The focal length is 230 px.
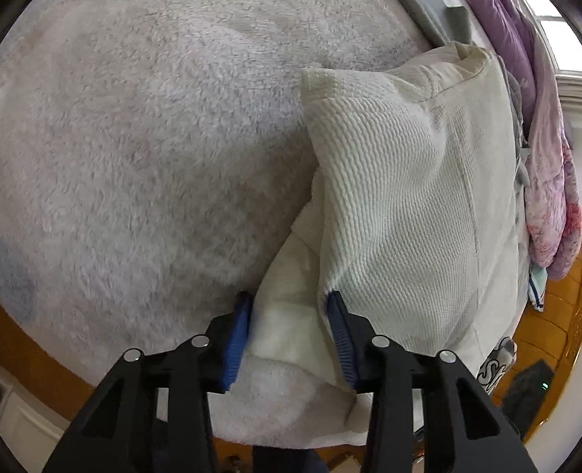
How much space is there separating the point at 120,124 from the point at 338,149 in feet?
0.328

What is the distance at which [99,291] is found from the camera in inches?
3.33

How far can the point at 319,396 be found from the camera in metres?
0.162

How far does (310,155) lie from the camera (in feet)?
0.402

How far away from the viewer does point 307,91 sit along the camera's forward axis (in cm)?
8.0

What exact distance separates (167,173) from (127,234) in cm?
3.4

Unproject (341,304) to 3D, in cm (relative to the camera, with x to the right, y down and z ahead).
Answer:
(2.3, 3.1, 10.2)

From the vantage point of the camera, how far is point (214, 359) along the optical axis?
0.230ft

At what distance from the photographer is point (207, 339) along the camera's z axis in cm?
7.6

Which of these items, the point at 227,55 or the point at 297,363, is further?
the point at 297,363

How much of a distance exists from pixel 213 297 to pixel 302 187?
0.248 feet

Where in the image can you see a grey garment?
(515, 84)

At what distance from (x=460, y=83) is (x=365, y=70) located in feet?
0.240

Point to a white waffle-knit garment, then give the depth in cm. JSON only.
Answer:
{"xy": [404, 206], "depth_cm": 11.2}

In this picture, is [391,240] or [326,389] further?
[326,389]

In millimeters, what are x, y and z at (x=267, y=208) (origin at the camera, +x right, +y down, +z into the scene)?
(-12, -14, 118)

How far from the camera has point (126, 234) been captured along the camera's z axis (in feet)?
0.292

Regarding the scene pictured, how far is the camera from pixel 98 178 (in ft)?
0.255

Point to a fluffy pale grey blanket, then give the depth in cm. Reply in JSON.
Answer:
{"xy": [138, 145], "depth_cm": 8.4}

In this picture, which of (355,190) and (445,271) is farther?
(445,271)
